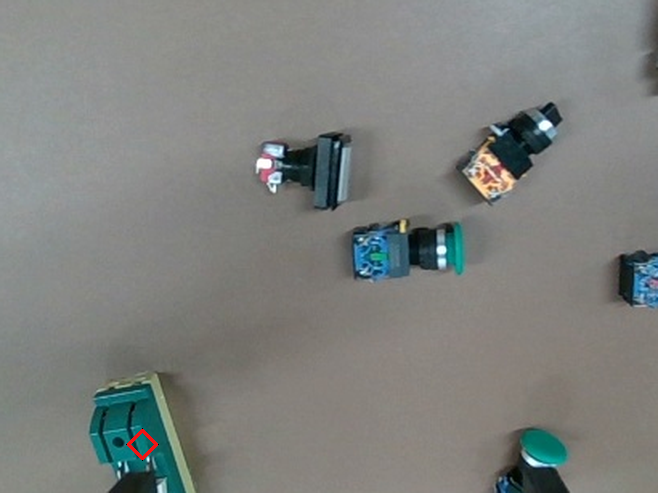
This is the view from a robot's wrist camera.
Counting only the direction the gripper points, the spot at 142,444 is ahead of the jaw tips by 28.0 cm.
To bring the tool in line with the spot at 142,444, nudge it left.
